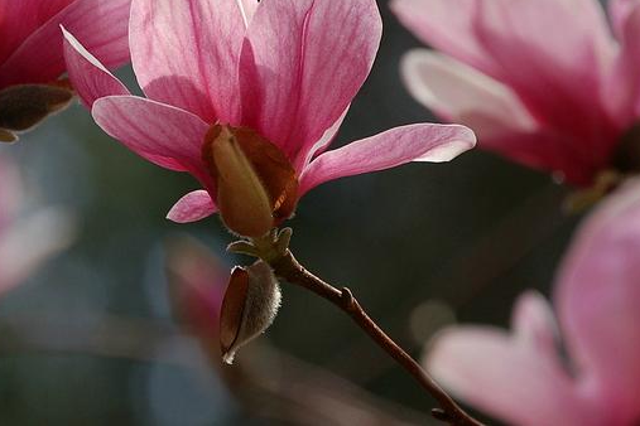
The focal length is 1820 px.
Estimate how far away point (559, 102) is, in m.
0.61
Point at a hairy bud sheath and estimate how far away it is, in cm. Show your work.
Pixel: (248, 306)
Opposite edges: (224, 362), (265, 262)
Span in pixels = √((265 - 224)² + (362 - 262)²) = 108 px
True span ≈ 2.9 cm
Distance = focal length · true span / span in pixels = 1820 · 2.9 / 108 = 48.9 cm
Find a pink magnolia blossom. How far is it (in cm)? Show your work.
Pixel: (251, 83)
Opposite edges: (66, 53), (471, 132)
Span in pixels = √((471 - 66)² + (132 - 53)²) = 413 px
True span ≈ 11.1 cm
Distance = focal length · true span / span in pixels = 1820 · 11.1 / 413 = 48.9 cm
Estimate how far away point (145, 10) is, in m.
0.49
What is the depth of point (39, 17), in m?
0.53
